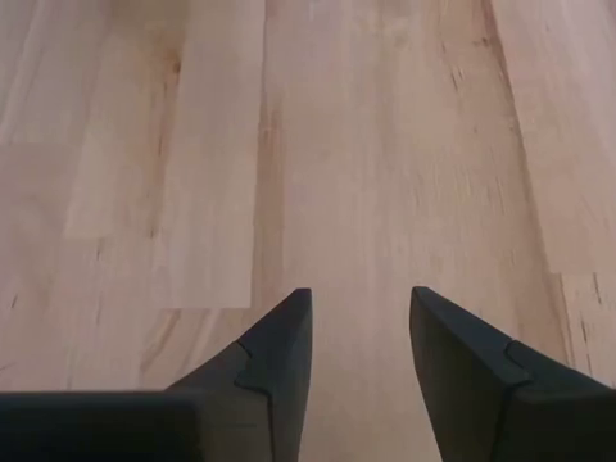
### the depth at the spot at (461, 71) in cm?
approximately 23.2 centimetres

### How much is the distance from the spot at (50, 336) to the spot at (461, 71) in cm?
approximately 24.7 centimetres

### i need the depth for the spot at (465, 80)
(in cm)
approximately 22.9 centimetres

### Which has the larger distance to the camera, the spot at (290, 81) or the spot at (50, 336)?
the spot at (290, 81)

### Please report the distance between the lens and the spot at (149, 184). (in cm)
approximately 21.3 centimetres

